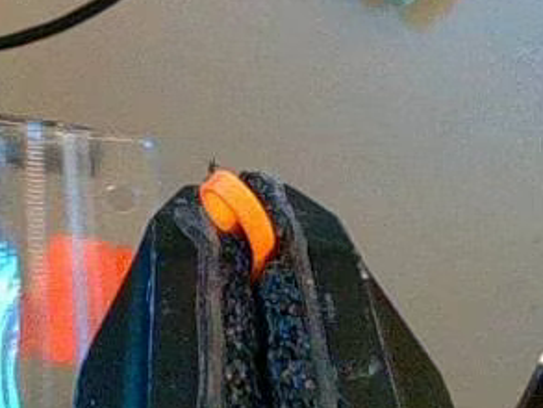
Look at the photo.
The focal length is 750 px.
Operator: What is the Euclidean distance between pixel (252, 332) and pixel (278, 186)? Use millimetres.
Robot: 25 millimetres.
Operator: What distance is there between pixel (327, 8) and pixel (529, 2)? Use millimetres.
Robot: 141 millimetres.
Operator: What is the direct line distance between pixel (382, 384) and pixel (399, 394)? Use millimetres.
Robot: 2 millimetres.
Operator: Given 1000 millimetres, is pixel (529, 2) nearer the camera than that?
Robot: Yes.
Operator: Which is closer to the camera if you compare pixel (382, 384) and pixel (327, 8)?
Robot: Pixel (382, 384).
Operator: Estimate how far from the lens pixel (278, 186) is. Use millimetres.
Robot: 100 millimetres.
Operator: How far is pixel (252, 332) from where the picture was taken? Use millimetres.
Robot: 80 millimetres.
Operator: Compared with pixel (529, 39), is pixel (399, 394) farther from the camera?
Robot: No.
